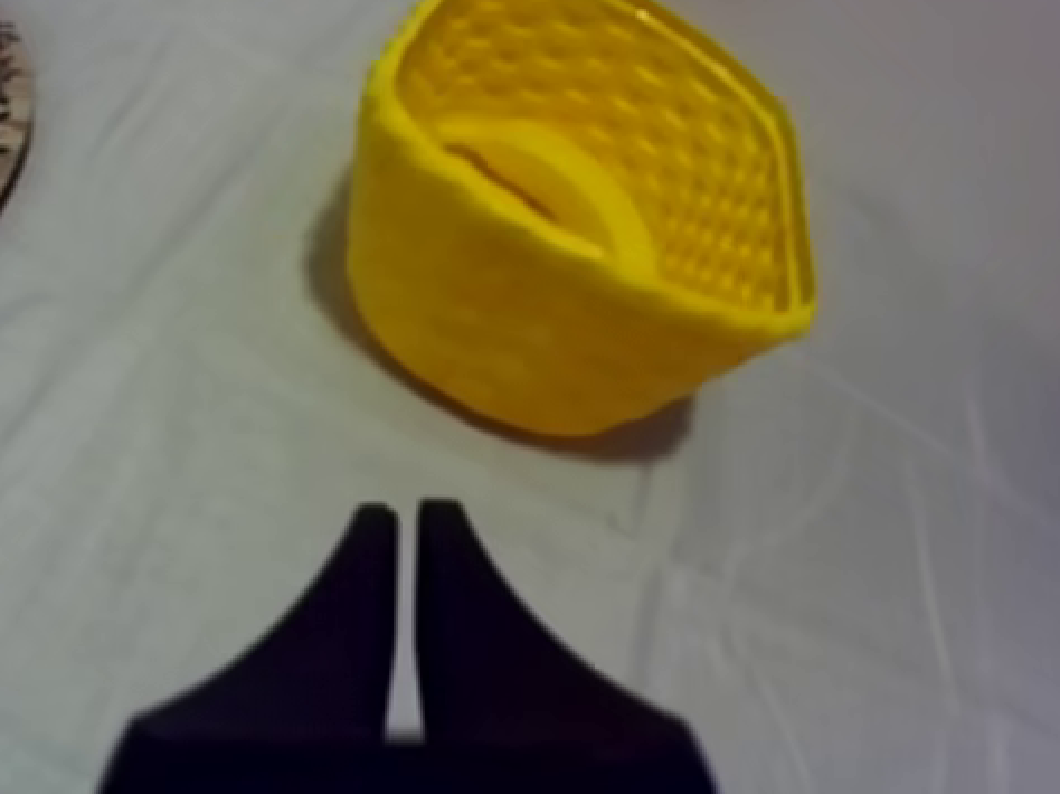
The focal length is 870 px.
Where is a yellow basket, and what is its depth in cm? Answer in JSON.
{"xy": [580, 258], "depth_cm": 25.2}
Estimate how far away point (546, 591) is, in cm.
30.9
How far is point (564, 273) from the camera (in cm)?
25.8
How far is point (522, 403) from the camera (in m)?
0.324
